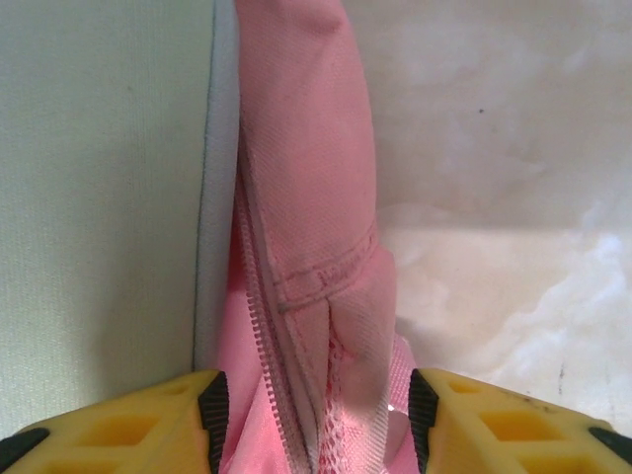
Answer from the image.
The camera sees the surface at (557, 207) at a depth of 12.9 cm.
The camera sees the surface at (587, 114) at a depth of 12.3 cm.
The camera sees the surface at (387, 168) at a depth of 13.2 cm.
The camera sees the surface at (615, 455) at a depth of 5.6 cm.
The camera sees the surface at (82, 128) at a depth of 7.5 cm.
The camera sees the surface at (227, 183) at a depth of 9.0 cm.
